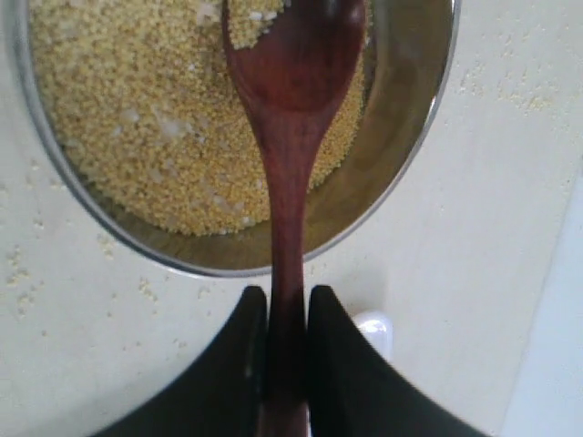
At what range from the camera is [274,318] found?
0.103 metres

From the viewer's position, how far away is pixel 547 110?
350 mm

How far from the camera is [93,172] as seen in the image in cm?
11.4

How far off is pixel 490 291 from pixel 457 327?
0.047 metres

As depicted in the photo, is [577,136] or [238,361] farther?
[577,136]

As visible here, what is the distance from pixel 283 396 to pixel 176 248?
5.2cm

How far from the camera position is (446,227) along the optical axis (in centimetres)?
32.5

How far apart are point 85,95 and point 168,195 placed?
3.9cm

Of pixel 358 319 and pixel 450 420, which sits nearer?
pixel 450 420

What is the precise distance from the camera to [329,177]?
0.179 m

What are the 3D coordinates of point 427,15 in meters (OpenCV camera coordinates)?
(0.049, -0.066, 0.161)

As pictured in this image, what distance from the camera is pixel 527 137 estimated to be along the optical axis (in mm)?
348

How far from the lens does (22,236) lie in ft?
0.522

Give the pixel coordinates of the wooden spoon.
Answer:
(291, 73)

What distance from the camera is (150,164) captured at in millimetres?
127

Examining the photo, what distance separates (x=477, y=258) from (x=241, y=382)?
34.0cm

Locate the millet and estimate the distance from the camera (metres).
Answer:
[138,118], 0.119 metres

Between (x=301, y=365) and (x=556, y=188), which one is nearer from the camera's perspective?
(x=301, y=365)

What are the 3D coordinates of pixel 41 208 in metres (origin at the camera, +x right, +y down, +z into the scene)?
(-0.087, 0.003, 0.159)

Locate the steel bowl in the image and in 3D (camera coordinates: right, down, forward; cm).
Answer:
(401, 155), at (4.2, -1.7, 17.1)
